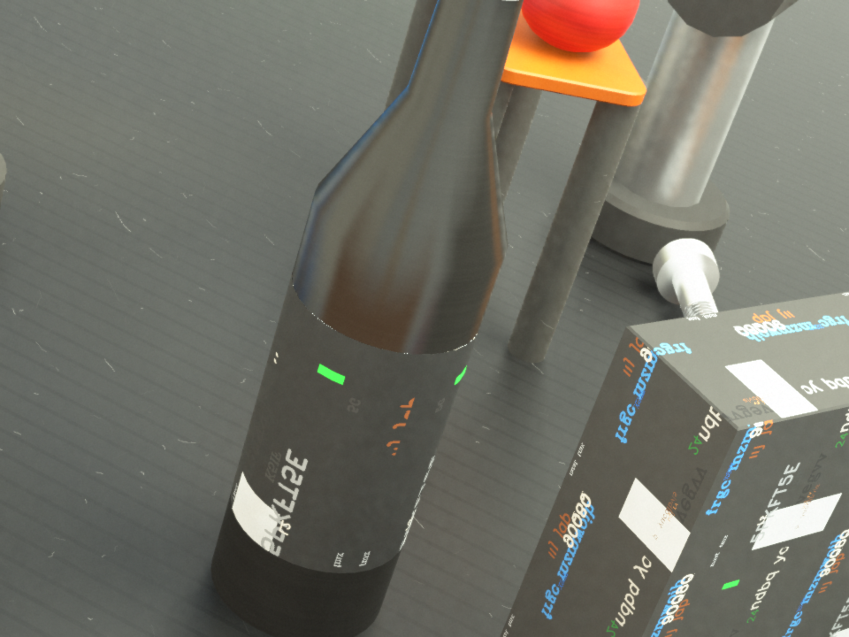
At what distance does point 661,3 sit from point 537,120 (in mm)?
334

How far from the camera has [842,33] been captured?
1574 millimetres

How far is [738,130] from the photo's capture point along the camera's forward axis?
1315 millimetres

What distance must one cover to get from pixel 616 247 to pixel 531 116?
106 millimetres

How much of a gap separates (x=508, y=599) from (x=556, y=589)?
0.116 metres

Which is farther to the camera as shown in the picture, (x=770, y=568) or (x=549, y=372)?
(x=549, y=372)

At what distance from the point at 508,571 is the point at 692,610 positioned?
16.7 cm

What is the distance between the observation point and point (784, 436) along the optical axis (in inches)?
23.82

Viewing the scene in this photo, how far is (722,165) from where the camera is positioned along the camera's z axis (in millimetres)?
1251

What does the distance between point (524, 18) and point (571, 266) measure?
0.445 feet

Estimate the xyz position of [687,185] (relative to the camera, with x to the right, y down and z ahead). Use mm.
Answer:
(164, -83, 1082)

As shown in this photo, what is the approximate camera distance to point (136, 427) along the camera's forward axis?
0.811 meters

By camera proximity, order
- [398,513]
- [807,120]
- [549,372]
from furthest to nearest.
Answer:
[807,120] → [549,372] → [398,513]

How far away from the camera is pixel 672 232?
1.073 metres

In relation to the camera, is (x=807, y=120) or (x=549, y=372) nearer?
(x=549, y=372)

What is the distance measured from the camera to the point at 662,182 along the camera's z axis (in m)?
1.079

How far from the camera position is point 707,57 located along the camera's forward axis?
1035 mm

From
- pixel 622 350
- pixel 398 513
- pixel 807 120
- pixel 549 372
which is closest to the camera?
pixel 622 350

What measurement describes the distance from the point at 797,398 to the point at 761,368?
18mm

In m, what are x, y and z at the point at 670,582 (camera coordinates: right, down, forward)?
(0.088, 0.094, 0.621)

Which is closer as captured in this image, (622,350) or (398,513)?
(622,350)

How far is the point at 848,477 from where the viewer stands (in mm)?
651

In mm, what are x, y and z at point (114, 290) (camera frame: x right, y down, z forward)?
(-161, -14, 901)
